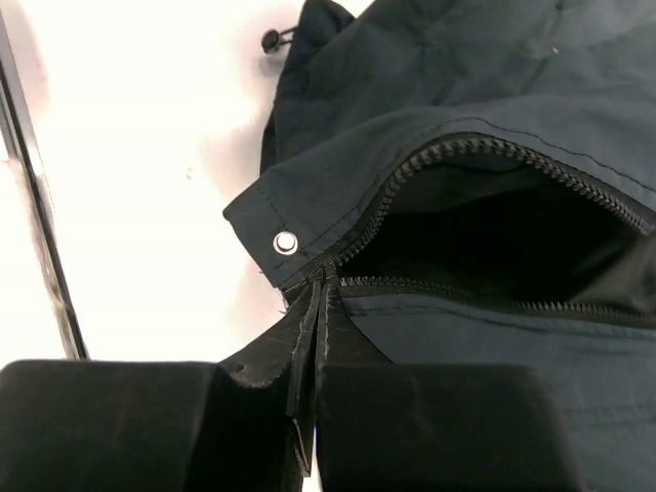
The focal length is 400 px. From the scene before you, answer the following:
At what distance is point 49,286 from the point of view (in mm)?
230

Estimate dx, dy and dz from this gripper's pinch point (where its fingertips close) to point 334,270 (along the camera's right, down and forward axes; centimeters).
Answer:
(0.5, -0.9, -0.2)

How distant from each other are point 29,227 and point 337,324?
0.222 meters

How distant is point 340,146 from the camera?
0.518ft

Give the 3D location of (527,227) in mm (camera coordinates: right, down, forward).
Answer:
(114, -10, 239)

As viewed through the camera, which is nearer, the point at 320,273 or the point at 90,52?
the point at 320,273

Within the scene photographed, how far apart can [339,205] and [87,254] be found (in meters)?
0.176

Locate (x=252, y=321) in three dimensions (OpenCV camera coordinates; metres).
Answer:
(-0.053, 0.049, 0.257)

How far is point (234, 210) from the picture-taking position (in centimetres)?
15.7

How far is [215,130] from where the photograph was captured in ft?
0.883

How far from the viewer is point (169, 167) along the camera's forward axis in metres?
0.259

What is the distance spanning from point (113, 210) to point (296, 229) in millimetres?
156

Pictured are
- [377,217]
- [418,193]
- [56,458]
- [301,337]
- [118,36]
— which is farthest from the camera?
[118,36]

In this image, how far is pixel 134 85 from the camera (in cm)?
26.0

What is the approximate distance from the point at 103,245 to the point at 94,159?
0.055 m

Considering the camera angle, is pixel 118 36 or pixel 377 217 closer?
pixel 377 217

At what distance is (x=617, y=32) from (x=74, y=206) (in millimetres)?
335

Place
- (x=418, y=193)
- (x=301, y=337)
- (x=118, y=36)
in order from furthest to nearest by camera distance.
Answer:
(x=118, y=36), (x=418, y=193), (x=301, y=337)

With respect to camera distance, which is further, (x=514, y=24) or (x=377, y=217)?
(x=514, y=24)

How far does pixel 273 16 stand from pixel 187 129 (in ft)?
0.349

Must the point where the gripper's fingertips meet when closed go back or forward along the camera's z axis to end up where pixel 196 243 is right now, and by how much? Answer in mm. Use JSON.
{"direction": "forward", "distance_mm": 107}

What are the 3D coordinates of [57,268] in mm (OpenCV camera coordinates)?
(-163, 14, 234)

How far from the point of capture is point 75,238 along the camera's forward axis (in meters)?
0.239

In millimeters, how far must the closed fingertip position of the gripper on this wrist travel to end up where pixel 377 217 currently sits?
35

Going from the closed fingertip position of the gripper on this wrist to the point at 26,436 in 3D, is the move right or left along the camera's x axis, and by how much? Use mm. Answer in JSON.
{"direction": "left", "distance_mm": 18}

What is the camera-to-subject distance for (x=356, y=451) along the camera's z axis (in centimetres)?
2.9

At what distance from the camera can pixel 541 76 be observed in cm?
22.0
